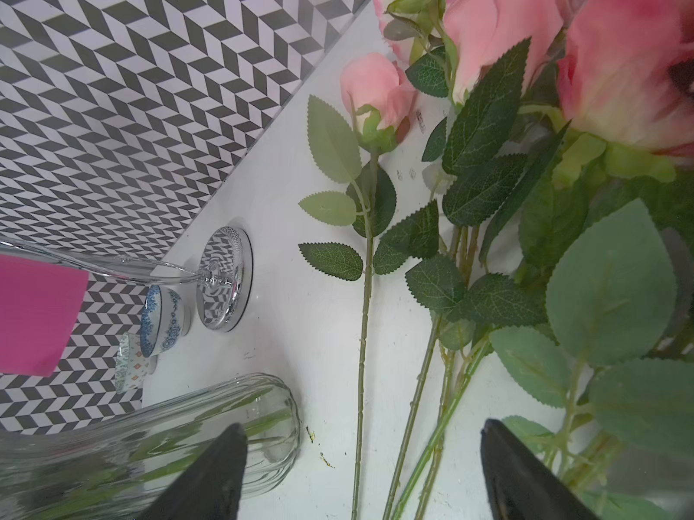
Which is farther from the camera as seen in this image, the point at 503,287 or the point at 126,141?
the point at 126,141

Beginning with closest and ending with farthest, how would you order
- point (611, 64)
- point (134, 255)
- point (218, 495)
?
point (218, 495), point (611, 64), point (134, 255)

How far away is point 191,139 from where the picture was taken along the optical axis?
16.64 inches

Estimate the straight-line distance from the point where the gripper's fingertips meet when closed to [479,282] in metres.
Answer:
0.10

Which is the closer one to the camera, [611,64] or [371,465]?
[611,64]

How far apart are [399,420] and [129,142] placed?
480 mm

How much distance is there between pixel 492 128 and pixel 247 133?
374mm

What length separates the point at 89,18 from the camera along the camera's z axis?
278 millimetres

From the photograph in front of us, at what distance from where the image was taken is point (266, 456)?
25.0 centimetres

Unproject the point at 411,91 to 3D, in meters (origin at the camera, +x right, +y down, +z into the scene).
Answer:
(0.049, -0.120, 0.227)

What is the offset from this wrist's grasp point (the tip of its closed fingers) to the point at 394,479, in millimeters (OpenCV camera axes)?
(31, 86, 103)

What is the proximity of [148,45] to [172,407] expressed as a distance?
1.149 ft

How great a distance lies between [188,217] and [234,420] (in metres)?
0.44

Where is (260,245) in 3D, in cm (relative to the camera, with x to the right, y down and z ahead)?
(-10.9, -1.7, 36.2)

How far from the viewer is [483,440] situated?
0.09 metres

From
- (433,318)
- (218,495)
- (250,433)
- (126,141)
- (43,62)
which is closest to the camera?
(218,495)

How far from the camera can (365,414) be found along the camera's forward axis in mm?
227

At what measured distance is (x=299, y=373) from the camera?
280 mm

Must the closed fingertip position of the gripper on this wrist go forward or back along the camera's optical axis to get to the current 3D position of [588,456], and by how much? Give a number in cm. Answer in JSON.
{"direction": "forward", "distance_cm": 3.5}

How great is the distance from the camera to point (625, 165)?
131 mm

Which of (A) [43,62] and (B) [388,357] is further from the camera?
(A) [43,62]

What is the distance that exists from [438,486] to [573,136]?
0.19 meters

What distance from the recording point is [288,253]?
321 mm

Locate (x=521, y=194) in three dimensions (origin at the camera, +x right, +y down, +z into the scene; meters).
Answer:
(0.089, -0.031, 0.155)

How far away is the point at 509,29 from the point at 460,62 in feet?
0.08

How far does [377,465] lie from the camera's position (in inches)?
8.40

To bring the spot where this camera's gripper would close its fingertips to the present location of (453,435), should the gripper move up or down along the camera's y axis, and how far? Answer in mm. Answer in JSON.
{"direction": "down", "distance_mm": 48}
